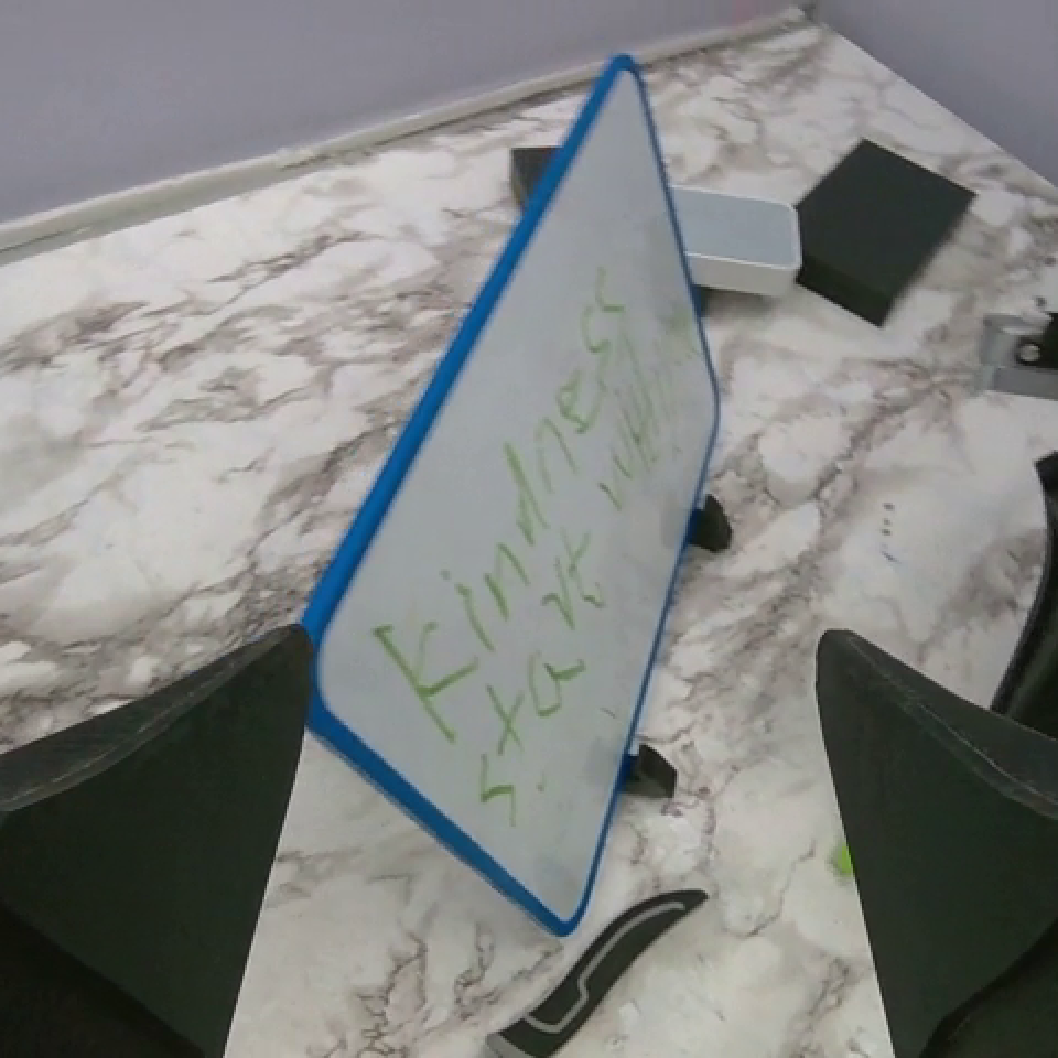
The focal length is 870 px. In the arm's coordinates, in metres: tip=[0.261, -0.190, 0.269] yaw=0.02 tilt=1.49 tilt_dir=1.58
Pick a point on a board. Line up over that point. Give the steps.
Board: pixel (486, 618)
Going straight down, the gripper lands at: (519, 893)
Gap right in the image ≈ -0.017 m
Gap up in the image ≈ 0.061 m
Image right, in the arm's axes = (cos(yaw), sin(yaw)) = (cos(0.02), sin(0.02)) = (1.000, 0.020)
Image up, in the arm's axes = (-sin(yaw), cos(yaw)) = (-0.020, 1.000)
Move = gap right * image right + gap up * image up = -0.017 * (1.000, 0.020) + 0.061 * (-0.020, 1.000) = (-0.018, 0.061) m
Goal = tip + move = (0.261, -0.190) + (-0.018, 0.061) = (0.243, -0.129) m
Distance to move = sqrt((-0.018)^2 + 0.061^2) = 0.064 m
Lined up already (within 0.02 m)? 0.064 >= 0.02, so no
